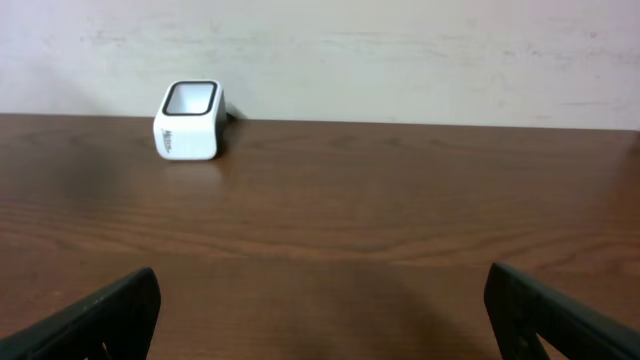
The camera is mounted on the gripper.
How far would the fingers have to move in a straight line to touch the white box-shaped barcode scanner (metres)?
0.411 m

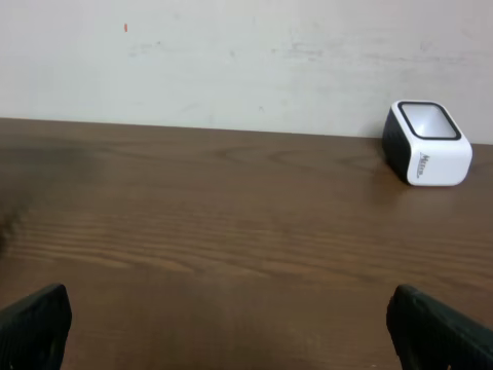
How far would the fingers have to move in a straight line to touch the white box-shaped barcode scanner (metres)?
0.441 m

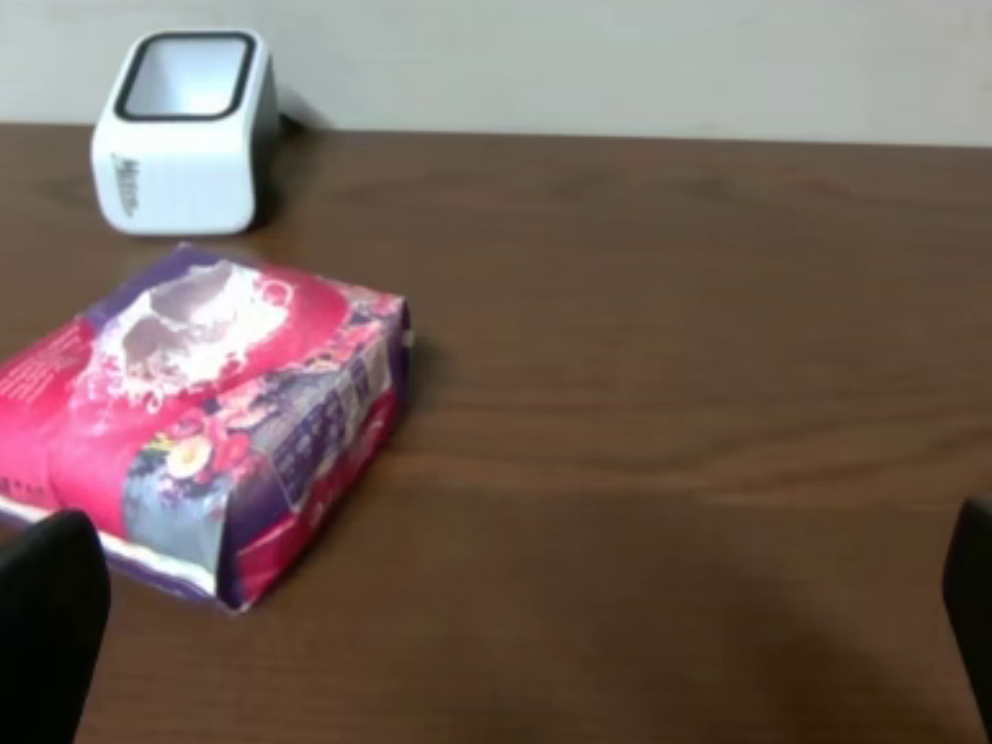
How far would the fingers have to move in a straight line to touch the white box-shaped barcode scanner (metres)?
0.411 m

